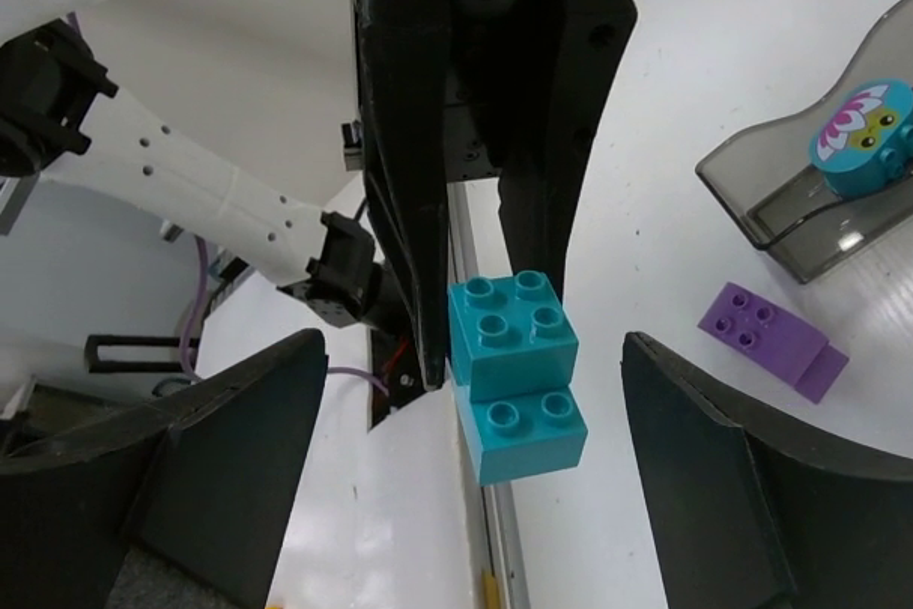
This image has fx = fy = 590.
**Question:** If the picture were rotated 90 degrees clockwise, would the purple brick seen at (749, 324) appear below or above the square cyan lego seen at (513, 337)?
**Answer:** below

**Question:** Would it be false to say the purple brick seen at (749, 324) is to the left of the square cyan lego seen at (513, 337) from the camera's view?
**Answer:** yes

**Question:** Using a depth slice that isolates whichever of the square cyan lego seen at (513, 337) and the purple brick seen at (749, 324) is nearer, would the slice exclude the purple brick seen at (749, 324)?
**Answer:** yes

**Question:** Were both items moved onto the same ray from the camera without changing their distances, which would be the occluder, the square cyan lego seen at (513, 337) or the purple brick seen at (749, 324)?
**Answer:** the square cyan lego

